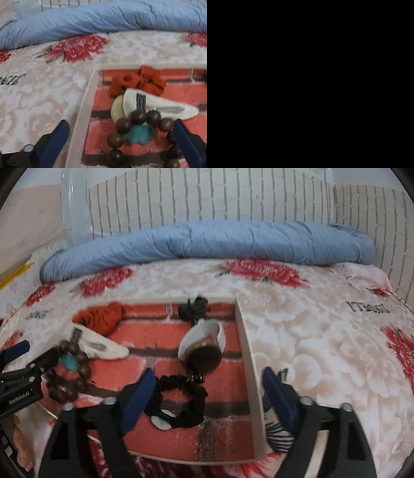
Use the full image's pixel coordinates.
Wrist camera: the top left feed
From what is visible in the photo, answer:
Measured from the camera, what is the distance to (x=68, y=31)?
588 millimetres

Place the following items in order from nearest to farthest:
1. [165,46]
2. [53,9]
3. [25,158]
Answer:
[25,158] → [165,46] → [53,9]

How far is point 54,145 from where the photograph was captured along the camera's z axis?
0.087 meters

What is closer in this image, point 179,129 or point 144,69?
point 179,129

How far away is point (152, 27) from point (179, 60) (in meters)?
0.309

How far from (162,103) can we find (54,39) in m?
0.603

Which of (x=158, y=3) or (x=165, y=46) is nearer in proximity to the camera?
(x=165, y=46)

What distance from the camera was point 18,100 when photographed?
0.884ft

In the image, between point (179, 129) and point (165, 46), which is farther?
point (165, 46)

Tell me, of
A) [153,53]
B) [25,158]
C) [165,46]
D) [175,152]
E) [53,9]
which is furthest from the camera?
[53,9]

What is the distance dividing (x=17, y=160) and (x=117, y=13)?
0.617 meters

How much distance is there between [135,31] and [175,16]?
0.212 m

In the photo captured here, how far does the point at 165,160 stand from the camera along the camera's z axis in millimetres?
131

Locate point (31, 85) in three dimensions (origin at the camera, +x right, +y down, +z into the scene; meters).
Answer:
(-0.189, 0.003, 0.315)

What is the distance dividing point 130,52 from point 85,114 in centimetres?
26.0

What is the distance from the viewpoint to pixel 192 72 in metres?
0.249

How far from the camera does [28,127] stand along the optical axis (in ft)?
0.663

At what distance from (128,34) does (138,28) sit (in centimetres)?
7.2

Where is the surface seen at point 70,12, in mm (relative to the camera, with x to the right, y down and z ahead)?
(-180, -364, 606)

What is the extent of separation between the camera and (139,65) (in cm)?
25.8

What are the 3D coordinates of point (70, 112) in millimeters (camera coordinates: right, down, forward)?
(-57, 47, 221)

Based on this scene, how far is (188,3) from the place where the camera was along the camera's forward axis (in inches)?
21.49

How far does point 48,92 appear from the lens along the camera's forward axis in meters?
0.277
